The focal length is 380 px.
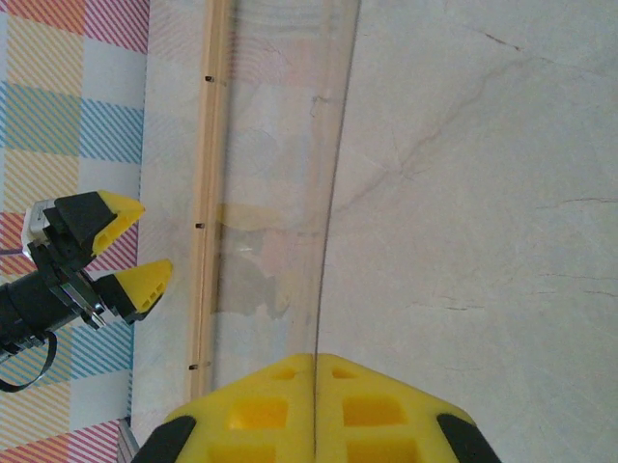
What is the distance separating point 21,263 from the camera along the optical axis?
53.7cm

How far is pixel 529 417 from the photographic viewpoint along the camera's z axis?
5.65 inches

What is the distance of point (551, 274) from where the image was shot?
138 millimetres

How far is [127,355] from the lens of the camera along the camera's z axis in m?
0.648

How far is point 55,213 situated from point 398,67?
0.961 ft

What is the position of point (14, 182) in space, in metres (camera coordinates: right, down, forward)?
(-0.402, -0.070, 0.522)

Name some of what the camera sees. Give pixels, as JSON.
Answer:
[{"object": "clear pane", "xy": [280, 193]}]

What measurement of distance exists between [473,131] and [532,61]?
0.032 m

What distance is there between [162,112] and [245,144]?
23.4cm

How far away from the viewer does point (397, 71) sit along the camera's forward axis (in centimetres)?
19.4

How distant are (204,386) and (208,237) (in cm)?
13.9

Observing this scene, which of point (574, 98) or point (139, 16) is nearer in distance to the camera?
point (574, 98)

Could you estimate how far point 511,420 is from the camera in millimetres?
149

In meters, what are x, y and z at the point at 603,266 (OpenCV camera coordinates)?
(0.101, 0.011, 0.126)

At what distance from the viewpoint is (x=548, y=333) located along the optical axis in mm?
139

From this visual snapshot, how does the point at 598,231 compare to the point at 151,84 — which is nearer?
the point at 598,231

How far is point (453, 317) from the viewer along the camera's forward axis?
16.9cm

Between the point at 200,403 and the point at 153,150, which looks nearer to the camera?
the point at 200,403
